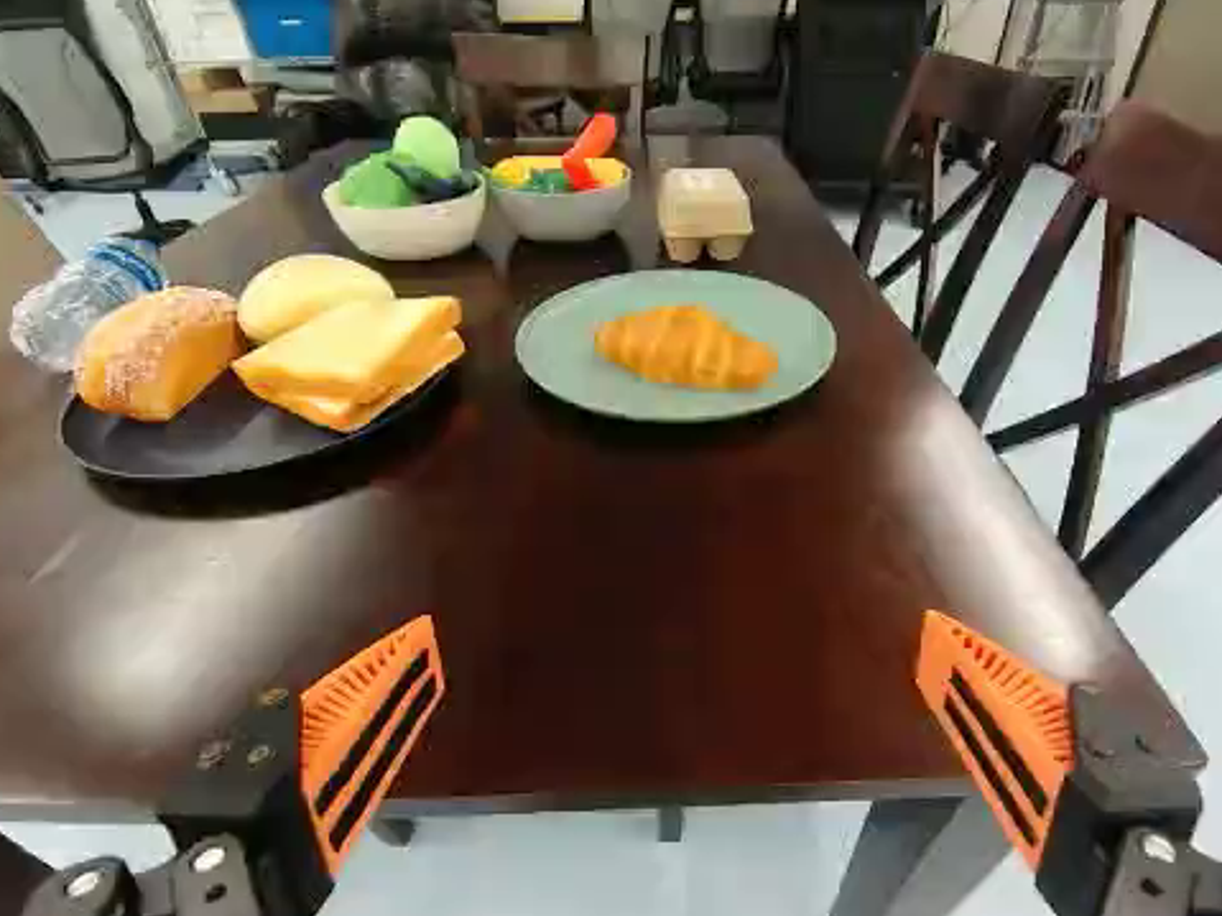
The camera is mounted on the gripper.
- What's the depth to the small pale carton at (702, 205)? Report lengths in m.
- 0.617 meters.
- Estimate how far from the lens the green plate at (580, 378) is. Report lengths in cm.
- 45.3 centimeters.
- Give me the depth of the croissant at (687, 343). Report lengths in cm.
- 43.8 centimeters.
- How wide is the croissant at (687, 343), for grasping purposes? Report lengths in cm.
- 6.0 centimeters.
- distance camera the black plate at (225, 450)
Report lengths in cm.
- 39.2 centimeters.
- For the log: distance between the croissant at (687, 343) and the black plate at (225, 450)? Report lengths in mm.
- 314 millimeters.
